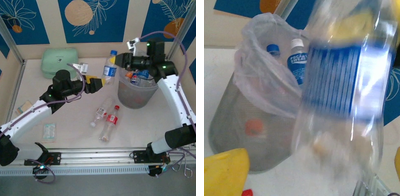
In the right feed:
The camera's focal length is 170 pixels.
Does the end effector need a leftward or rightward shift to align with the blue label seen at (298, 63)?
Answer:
For the blue label seen at (298, 63), it's left.
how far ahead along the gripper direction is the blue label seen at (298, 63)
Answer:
The blue label seen at (298, 63): 0.260 meters.
